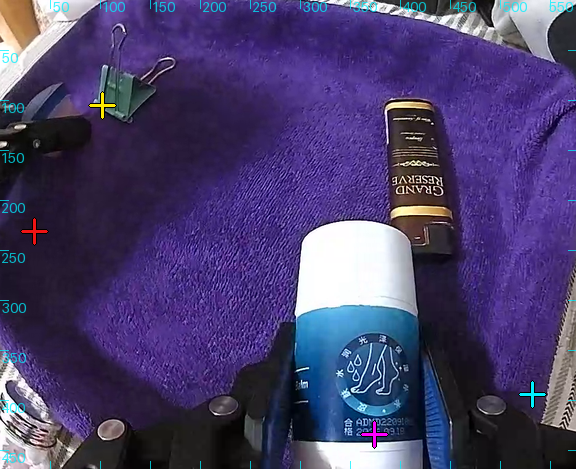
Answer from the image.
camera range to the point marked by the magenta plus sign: 81 millimetres
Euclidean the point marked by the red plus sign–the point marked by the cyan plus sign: 235 millimetres
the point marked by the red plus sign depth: 180 millimetres
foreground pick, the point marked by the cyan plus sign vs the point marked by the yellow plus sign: the point marked by the cyan plus sign
